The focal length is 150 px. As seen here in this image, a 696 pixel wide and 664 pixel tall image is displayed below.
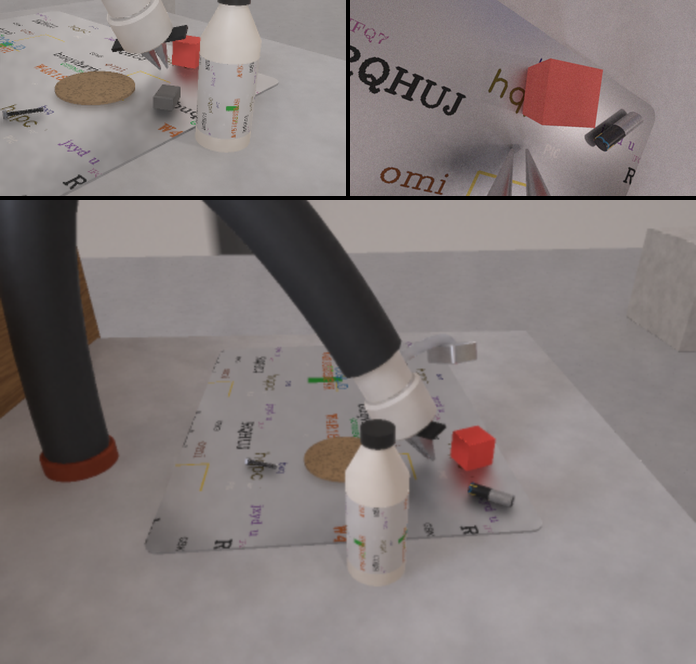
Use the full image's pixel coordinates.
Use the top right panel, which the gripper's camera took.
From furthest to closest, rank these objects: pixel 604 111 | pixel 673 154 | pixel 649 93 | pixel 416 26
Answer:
pixel 673 154 > pixel 649 93 > pixel 604 111 > pixel 416 26

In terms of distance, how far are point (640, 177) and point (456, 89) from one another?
22.0 cm

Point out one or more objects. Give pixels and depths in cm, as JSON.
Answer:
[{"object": "block", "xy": [562, 94], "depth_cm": 8.4}, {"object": "battery", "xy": [618, 131], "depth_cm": 13.3}]

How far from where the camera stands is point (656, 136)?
17.4cm

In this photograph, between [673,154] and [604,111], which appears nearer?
[604,111]

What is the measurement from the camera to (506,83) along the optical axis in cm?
11.2

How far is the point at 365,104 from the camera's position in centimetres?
8.7

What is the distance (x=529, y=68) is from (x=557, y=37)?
41 mm

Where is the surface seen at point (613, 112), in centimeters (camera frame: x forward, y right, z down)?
(14.7, 9.1, 1.4)

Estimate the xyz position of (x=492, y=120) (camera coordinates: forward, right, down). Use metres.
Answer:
(0.111, -0.023, 0.017)

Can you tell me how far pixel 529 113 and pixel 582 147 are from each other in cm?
7.2

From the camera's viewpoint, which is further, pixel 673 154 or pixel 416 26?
pixel 673 154

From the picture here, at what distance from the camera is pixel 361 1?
84 millimetres

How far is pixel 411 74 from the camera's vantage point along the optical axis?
0.093 m

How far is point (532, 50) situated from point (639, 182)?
19.4 cm

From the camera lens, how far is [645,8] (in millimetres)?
155

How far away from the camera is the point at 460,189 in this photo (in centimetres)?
10.7

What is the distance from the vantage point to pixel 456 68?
0.101m
